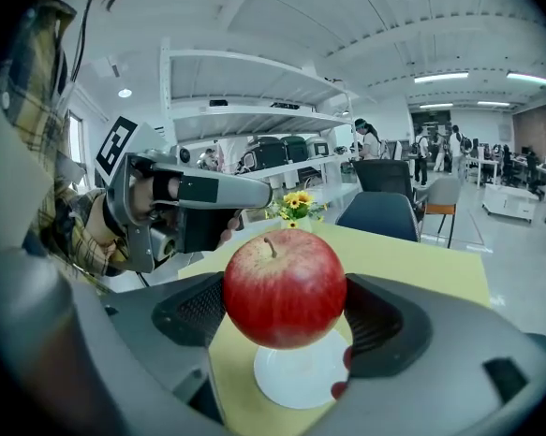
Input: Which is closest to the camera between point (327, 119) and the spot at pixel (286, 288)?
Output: the spot at pixel (286, 288)
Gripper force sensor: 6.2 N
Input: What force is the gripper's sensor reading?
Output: The gripper's force sensor reads 6.2 N.
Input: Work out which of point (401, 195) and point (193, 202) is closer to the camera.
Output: point (193, 202)
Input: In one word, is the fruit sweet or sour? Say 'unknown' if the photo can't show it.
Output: Unknown
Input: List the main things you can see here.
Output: Apple, gripper, plate, table, flowers, chairs, shelves, people
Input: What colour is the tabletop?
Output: Pale yellow
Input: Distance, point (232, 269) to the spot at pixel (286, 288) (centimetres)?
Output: roughly 3.3 centimetres
